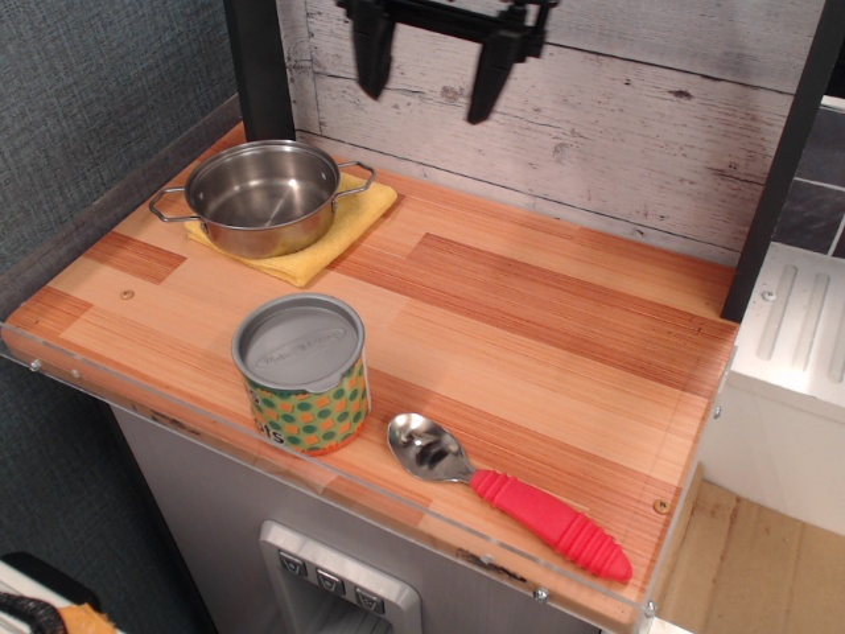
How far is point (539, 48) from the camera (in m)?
0.374
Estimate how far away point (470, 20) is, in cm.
37.4
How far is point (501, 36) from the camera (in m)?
0.365
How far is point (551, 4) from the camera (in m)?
0.359
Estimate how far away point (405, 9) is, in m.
0.376
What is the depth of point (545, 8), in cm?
36.0
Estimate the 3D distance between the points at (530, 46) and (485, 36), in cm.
2.2
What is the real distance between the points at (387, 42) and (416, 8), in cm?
2.8
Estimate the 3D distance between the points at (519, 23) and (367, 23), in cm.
7.0
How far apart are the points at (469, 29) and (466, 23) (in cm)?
0.3
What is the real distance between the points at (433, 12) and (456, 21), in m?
0.011
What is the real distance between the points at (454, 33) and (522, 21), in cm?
3.2
